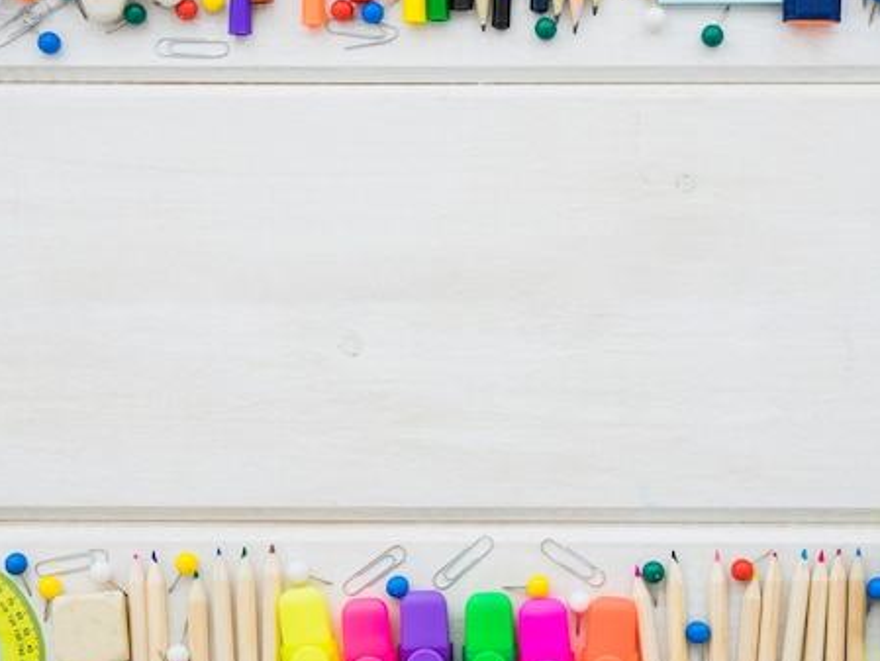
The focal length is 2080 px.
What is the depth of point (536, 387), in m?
0.815
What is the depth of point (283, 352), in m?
0.815
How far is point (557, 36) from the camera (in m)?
0.813
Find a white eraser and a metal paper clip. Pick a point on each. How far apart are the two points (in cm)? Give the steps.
White eraser: at (89, 628), depth ≈ 81.1 cm
Metal paper clip: at (26, 20), depth ≈ 81.5 cm
Offset in the image plane ≈ 23.9 cm
Depth offset = 81.5 - 81.1 = 0.4 cm
Distance = √(offset in the image plane² + depth offset²) = √(23.9² + 0.4²) = 23.9 cm
